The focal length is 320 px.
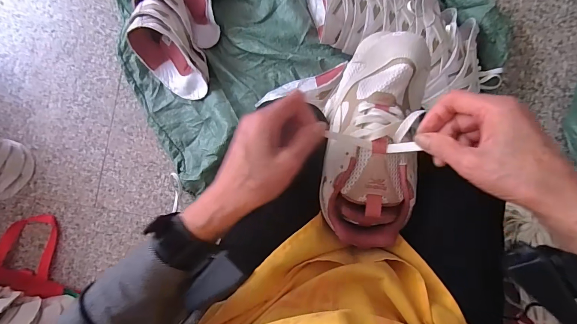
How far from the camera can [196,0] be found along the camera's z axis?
759 millimetres

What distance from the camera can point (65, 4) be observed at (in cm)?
80.7

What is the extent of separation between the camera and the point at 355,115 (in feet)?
1.136

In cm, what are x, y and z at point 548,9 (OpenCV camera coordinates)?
(57.1, -33.5, 70.2)

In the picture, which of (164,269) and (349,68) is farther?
(349,68)

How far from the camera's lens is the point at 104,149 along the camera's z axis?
779mm

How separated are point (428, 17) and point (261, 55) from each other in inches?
14.33

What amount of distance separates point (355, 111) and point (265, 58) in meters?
0.478

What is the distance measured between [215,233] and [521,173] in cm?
23.9

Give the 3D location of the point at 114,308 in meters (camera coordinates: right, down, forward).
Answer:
(-0.134, 0.112, 0.245)

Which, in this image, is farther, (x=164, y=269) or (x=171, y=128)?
(x=171, y=128)

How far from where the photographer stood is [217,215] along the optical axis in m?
0.255

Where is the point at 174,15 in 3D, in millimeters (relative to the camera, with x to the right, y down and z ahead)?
(-241, -311, 679)

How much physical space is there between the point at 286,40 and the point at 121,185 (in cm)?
52.7

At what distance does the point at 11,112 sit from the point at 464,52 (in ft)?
3.449

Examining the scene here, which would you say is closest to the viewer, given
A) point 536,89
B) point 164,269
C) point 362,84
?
point 164,269

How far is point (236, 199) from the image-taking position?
0.846 feet

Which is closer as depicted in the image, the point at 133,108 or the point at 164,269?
the point at 164,269

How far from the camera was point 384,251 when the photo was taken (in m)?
0.371

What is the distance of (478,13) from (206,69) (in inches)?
23.78

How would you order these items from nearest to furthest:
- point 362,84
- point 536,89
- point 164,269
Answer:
1. point 164,269
2. point 362,84
3. point 536,89

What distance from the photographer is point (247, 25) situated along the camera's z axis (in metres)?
0.748

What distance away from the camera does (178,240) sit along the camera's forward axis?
26.2 centimetres
